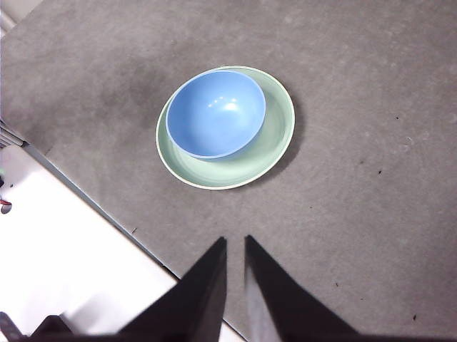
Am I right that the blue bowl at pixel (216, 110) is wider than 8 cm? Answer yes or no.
Yes.
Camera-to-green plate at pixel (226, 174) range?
43.4 cm.
